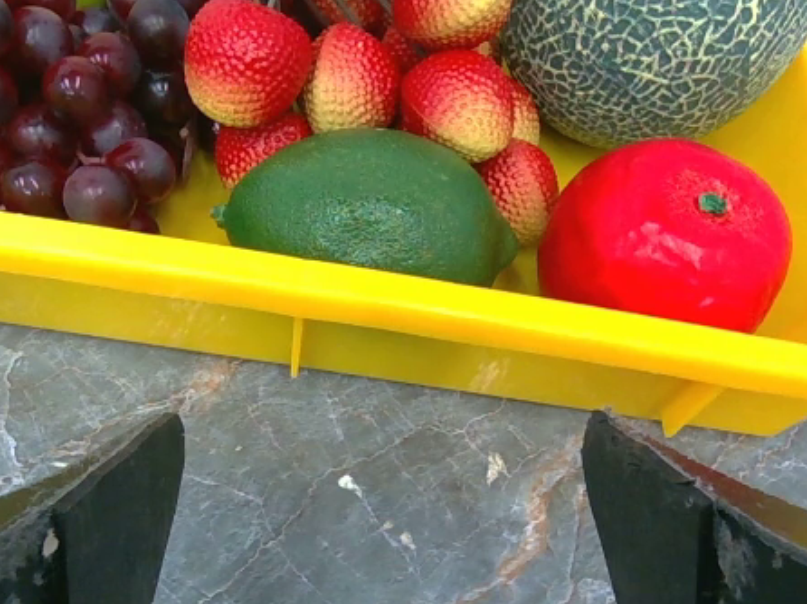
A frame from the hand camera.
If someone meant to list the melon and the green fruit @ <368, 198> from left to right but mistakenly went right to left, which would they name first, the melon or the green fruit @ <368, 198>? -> the melon
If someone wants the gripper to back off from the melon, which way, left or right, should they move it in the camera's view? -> left
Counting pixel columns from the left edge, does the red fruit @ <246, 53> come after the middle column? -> no
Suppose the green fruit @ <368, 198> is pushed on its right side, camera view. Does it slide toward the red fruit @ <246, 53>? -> yes
